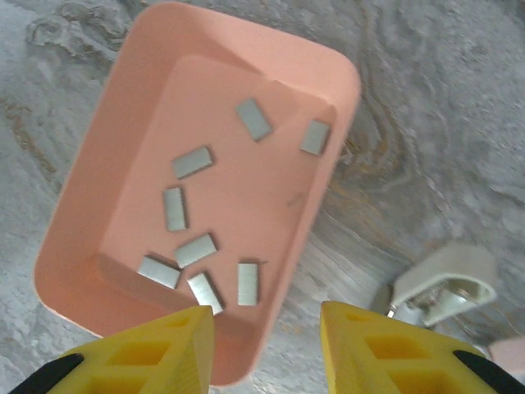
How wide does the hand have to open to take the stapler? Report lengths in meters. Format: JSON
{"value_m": 0.031}
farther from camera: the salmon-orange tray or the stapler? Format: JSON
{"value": "salmon-orange tray"}
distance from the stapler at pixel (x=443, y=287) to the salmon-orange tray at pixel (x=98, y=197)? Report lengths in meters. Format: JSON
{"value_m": 0.193}
